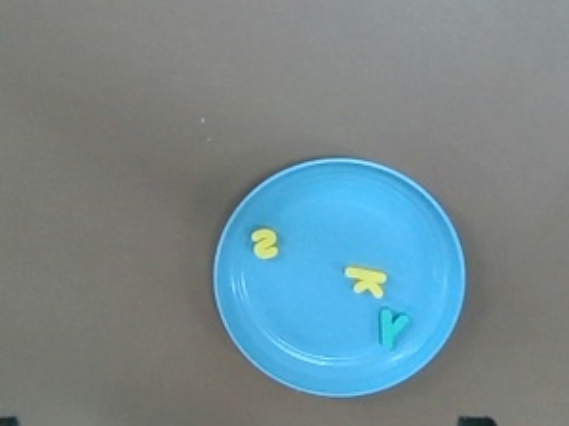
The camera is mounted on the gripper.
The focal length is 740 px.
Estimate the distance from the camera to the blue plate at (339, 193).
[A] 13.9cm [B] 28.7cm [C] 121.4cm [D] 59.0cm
D

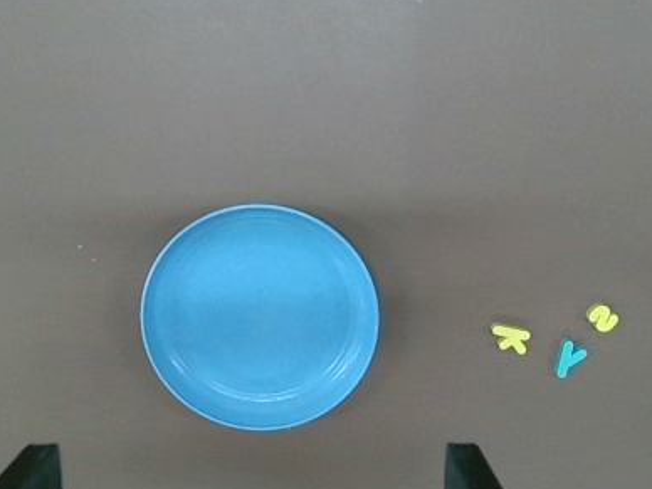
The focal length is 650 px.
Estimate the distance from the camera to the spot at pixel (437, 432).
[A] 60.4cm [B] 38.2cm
A

